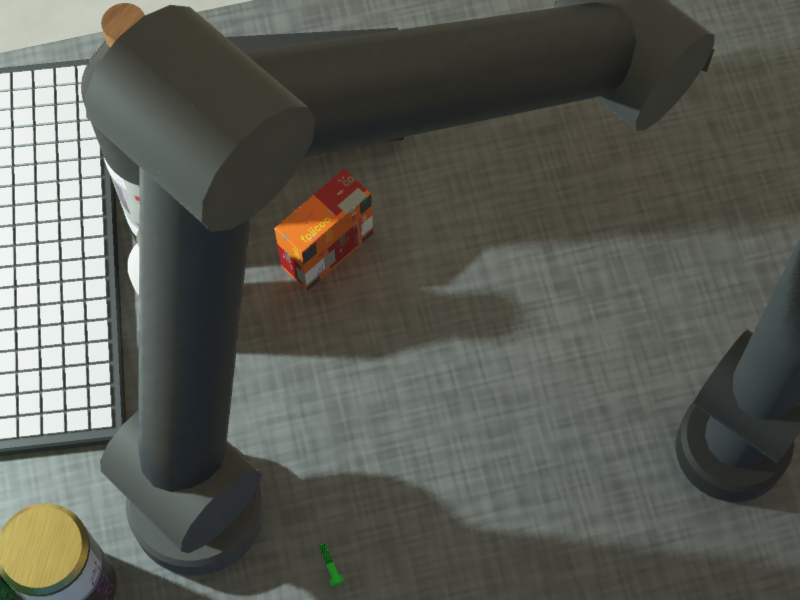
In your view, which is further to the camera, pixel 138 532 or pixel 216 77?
pixel 138 532

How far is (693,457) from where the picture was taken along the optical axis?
121.6 centimetres

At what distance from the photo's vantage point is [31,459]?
1257mm

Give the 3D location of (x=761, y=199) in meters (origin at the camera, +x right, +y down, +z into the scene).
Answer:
(0.310, -0.086, 1.344)

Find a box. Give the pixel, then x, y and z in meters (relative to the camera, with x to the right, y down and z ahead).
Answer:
(325, 229), at (-0.060, -0.056, 1.253)

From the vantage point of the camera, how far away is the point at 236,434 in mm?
1264

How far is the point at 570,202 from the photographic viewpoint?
1.345 meters

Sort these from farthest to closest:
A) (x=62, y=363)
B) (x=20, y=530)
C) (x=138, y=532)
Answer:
(x=62, y=363)
(x=138, y=532)
(x=20, y=530)

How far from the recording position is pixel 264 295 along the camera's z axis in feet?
4.306

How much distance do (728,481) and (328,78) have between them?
0.546 m

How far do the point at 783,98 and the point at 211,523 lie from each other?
2.085 ft

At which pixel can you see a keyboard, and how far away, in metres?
(56,268), 1.305 metres

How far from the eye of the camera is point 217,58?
77.6cm

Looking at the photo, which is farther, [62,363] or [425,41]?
[62,363]

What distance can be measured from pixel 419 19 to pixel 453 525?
1.546 feet

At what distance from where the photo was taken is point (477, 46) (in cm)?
90.6

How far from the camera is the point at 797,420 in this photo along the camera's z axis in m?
1.100

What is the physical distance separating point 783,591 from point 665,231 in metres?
0.317

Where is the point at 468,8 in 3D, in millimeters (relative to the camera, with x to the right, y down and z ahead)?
(62, -265, 1425)
